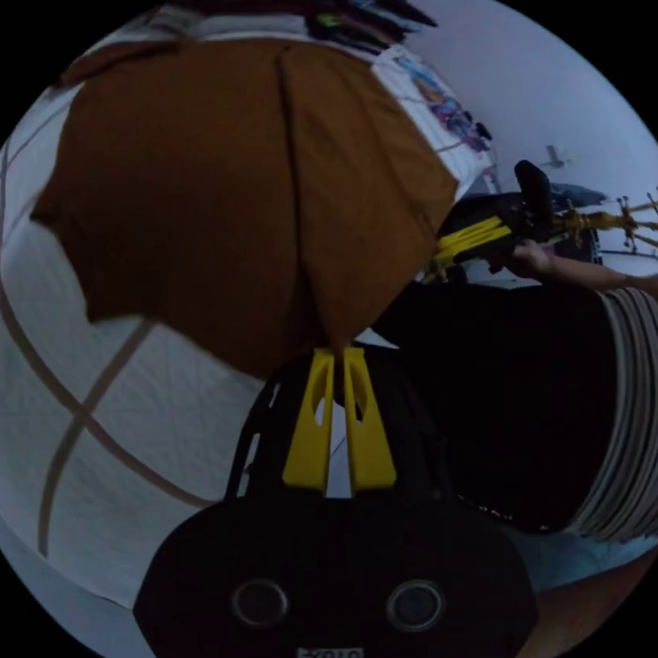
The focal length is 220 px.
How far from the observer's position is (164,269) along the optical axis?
0.432ft

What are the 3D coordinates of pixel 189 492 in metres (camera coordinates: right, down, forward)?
(-0.126, 0.140, 0.134)

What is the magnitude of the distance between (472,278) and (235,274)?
6.646ft

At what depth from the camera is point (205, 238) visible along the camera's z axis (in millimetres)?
143

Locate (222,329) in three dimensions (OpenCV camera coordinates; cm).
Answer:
(-8.3, -0.1, 15.9)

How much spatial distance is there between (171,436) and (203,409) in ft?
0.121

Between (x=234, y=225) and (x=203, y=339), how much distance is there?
0.091m

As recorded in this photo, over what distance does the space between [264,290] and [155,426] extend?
0.142 metres

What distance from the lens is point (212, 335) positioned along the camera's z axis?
0.510 ft

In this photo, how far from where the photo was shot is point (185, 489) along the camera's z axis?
13.2 centimetres

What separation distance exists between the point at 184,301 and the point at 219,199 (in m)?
0.083

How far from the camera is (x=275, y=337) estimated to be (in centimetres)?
18.2

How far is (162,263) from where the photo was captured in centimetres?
13.2

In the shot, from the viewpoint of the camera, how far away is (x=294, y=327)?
18.9cm

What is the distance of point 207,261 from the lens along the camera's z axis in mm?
146

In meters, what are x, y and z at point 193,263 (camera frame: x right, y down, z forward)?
(-0.099, -0.051, 0.141)

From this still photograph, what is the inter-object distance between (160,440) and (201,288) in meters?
0.125

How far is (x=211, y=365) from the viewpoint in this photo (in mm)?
158
